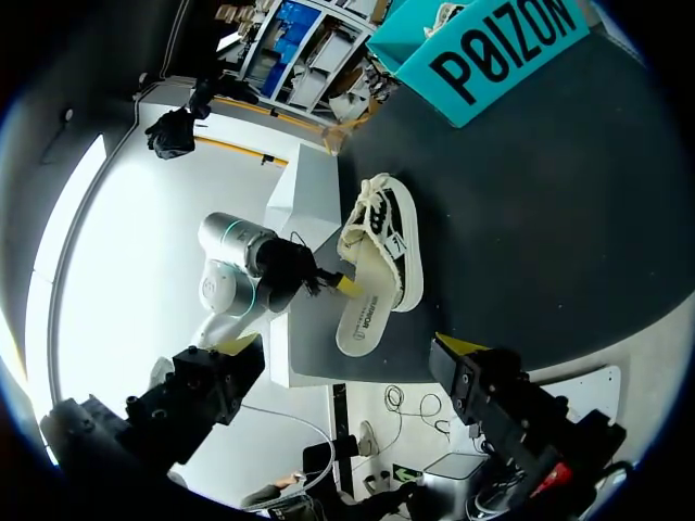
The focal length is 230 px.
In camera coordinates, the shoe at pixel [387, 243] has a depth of 33.1 cm.
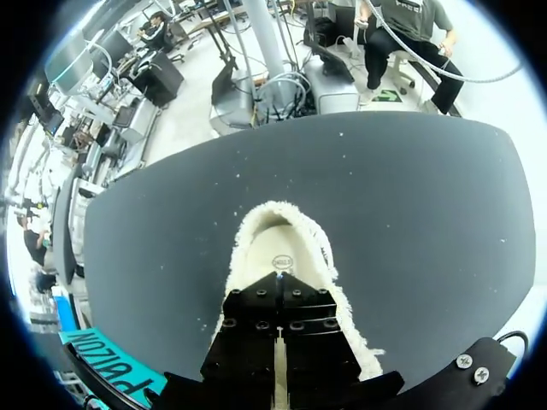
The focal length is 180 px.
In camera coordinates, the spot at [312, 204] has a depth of 17.2 cm.
